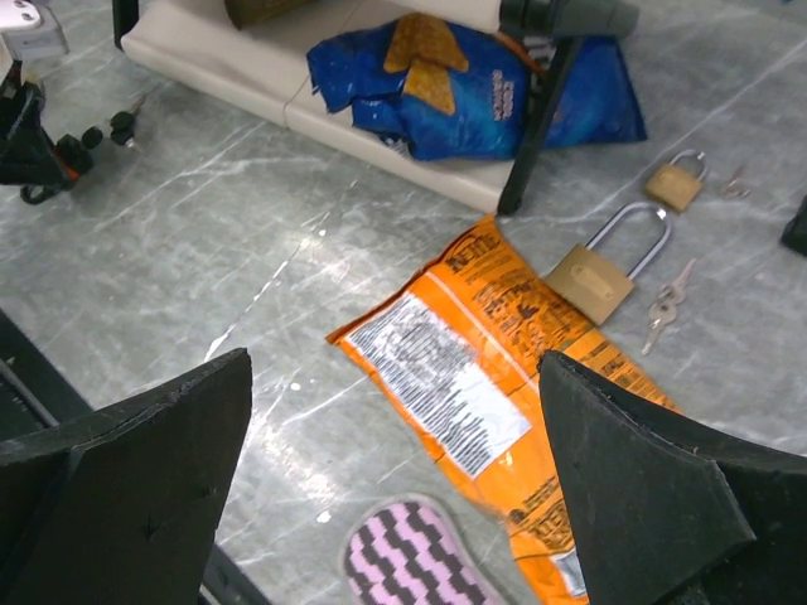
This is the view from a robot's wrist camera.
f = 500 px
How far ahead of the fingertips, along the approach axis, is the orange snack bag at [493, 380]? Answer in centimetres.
10.8 cm

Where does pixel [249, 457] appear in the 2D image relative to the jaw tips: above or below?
below

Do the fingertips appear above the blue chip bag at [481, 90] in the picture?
no

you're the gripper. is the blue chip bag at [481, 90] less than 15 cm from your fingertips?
no

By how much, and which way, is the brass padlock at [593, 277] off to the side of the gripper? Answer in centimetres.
right: 14.7 cm

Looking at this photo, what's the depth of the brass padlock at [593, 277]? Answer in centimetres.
39.4 cm

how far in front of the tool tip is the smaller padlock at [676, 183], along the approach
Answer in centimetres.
25.9 cm

